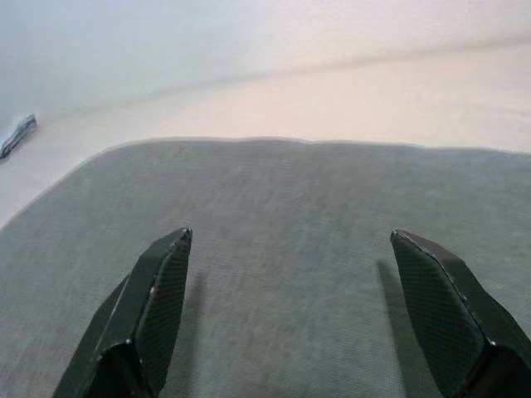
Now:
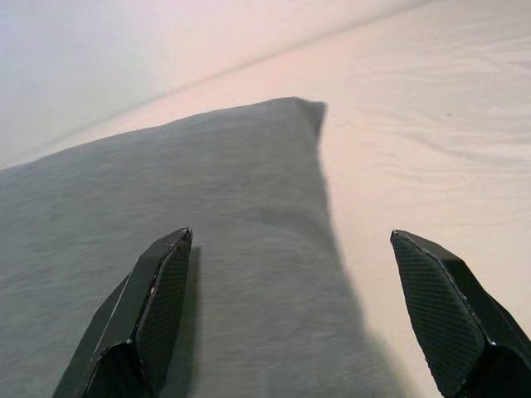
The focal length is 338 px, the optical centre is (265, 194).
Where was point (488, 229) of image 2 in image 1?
out of view
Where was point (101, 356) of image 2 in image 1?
on the gripper
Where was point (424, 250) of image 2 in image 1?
on the gripper
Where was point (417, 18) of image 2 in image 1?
out of view
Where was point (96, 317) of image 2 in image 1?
on the gripper
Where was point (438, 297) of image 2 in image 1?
on the gripper
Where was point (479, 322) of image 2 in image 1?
on the gripper
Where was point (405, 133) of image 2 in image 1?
out of view
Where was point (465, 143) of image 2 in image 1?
out of view
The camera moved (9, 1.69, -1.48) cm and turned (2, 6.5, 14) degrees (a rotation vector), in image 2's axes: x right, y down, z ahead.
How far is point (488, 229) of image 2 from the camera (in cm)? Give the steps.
Same point in image 1: out of view, so can't triangulate
Estimated depth ~ 25.0 cm
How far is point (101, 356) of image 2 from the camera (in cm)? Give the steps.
Same point in image 1: it moves with the camera, so can't triangulate
Estimated depth ~ 6.4 cm
